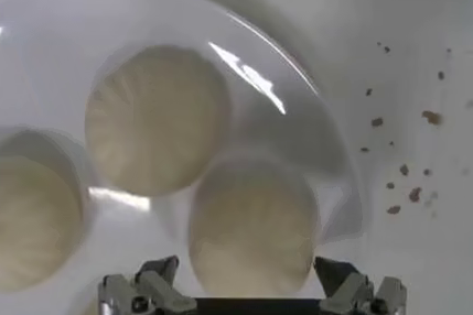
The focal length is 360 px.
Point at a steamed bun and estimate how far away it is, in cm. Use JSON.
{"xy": [158, 106], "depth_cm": 20.6}
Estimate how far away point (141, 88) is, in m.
0.206
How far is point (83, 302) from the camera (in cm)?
25.7
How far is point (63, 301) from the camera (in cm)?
24.9
